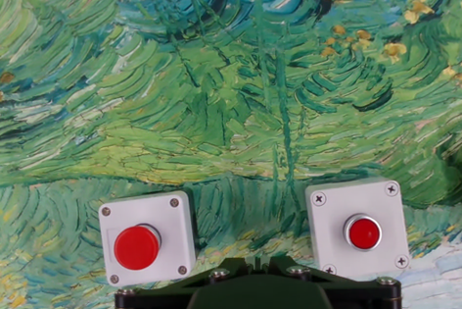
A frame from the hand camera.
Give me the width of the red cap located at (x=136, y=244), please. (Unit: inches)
Approximately 1.4 inches.
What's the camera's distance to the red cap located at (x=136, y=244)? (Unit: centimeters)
Maybe 34.9 centimeters.
